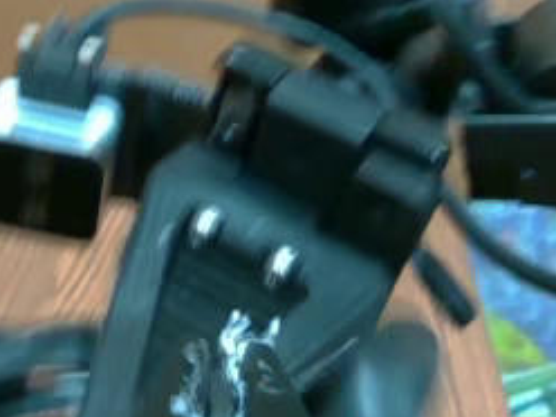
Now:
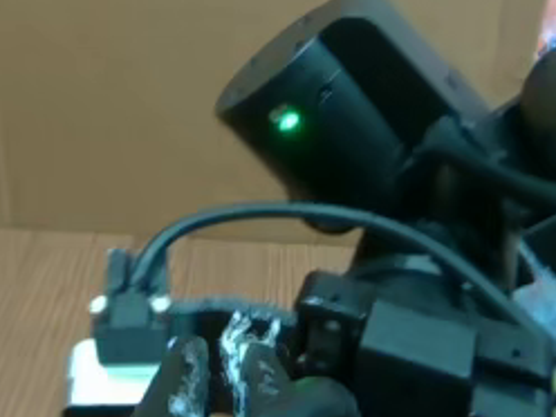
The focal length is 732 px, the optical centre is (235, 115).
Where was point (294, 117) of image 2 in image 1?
moved
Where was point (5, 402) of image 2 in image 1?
out of view
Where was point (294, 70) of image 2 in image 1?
moved
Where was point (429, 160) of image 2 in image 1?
moved
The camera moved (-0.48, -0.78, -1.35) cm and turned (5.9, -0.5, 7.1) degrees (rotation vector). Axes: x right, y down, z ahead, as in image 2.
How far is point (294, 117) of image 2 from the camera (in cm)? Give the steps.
Match in image 1: it moved, so can't triangulate
Depth ≈ 23.8 cm
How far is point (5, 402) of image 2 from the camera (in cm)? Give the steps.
Match in image 1: out of view, so can't triangulate
Depth ≈ 66.4 cm
